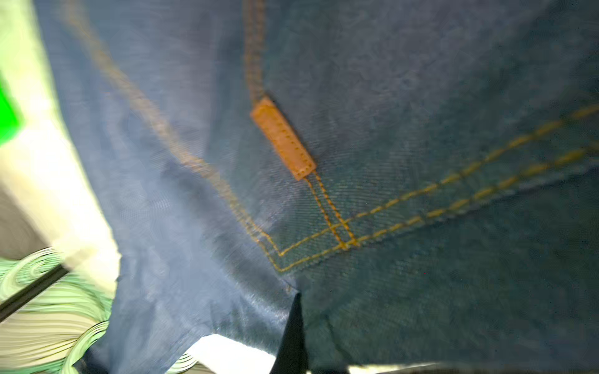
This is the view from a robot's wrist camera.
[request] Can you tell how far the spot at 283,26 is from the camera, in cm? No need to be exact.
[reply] ~7 cm
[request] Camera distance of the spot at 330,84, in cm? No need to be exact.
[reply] ~7 cm
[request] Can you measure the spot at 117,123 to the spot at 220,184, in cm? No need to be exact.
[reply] ~8 cm
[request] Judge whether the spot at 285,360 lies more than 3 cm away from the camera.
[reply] Yes
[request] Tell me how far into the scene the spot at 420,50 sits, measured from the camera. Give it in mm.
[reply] ~56 mm
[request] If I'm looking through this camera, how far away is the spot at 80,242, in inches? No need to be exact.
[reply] ~17 in
